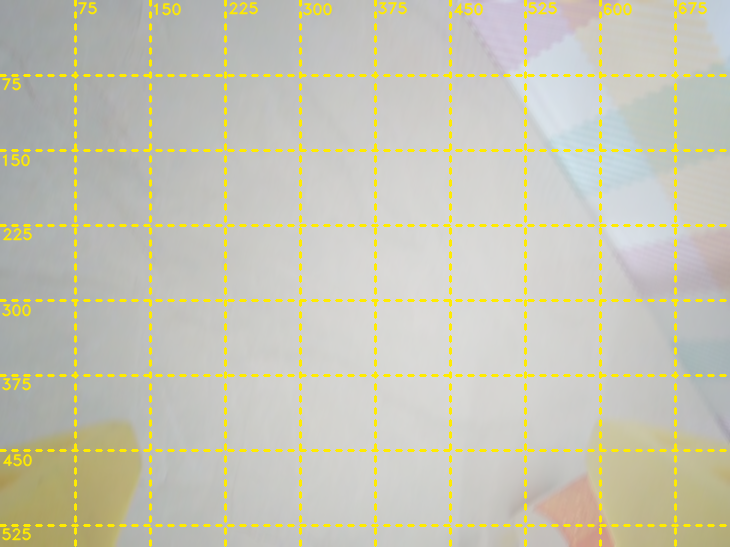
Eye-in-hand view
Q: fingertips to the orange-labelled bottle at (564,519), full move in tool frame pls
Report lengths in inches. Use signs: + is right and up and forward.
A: +6.4, -10.1, +6.4
